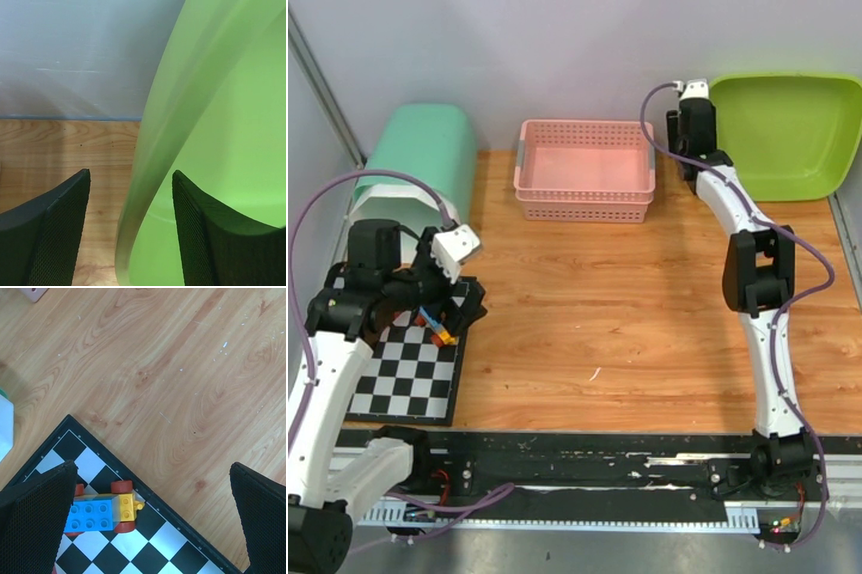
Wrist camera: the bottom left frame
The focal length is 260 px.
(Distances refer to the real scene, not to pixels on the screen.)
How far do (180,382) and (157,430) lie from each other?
7.5cm

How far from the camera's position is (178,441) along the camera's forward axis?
13.89 inches

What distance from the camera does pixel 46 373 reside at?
1.278 feet

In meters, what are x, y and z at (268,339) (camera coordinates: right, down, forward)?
(0.174, -0.127, 0.347)

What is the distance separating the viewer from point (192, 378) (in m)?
0.357

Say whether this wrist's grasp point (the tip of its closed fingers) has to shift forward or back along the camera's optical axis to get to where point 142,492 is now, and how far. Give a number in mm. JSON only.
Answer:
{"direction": "forward", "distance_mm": 185}

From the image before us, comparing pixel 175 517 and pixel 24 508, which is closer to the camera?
pixel 24 508

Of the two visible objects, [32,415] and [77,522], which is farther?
[32,415]

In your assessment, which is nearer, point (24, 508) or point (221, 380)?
point (24, 508)

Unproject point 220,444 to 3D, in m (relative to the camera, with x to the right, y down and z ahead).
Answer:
(0.105, 0.018, 0.344)

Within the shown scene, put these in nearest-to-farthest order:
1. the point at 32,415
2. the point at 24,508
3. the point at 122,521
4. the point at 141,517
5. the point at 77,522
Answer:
the point at 24,508 < the point at 77,522 < the point at 122,521 < the point at 141,517 < the point at 32,415

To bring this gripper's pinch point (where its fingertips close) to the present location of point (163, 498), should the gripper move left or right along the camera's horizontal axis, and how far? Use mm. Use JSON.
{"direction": "right", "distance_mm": 23}

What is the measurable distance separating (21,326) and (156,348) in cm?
21.5

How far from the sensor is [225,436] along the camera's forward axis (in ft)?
1.129

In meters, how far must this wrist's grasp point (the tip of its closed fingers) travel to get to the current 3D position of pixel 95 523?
0.155

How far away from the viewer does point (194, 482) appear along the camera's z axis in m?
0.345

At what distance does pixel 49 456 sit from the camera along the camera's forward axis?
1.169 ft

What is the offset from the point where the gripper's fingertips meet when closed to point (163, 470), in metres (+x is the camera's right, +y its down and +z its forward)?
(0.023, 0.034, 0.203)

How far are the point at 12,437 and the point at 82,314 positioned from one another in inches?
8.19

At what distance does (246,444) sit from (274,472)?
51 millimetres

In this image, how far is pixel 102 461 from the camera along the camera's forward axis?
1.133 ft

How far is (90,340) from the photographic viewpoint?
0.384 meters

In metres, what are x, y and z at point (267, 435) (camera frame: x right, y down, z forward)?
(0.166, 0.006, 0.336)

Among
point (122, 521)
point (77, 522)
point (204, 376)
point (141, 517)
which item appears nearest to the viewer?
point (77, 522)

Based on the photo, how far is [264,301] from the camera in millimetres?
352

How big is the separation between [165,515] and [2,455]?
10.05 inches

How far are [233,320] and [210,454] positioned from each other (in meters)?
0.190
